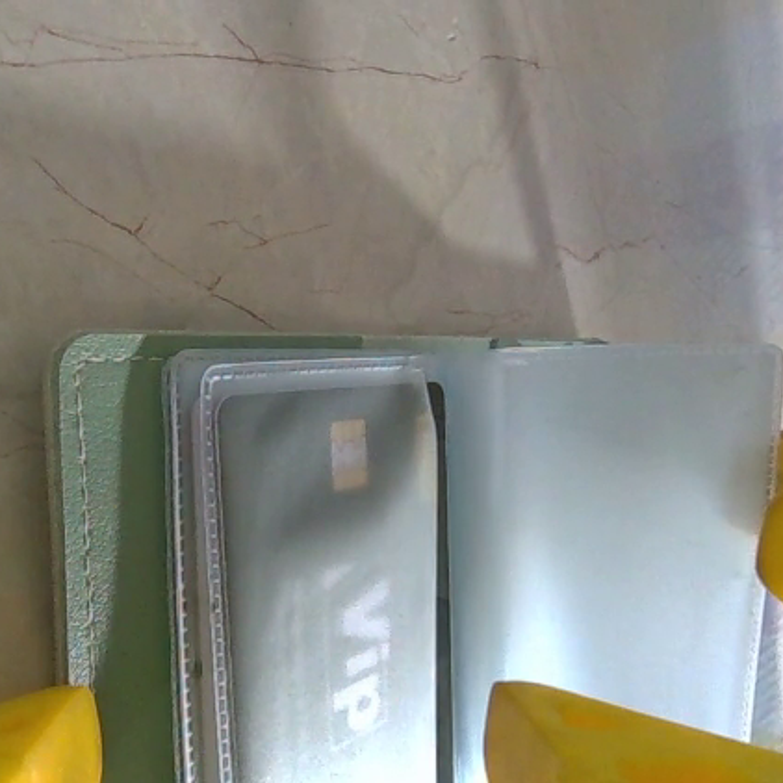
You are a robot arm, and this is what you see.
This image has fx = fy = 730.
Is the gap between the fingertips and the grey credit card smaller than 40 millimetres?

Yes.

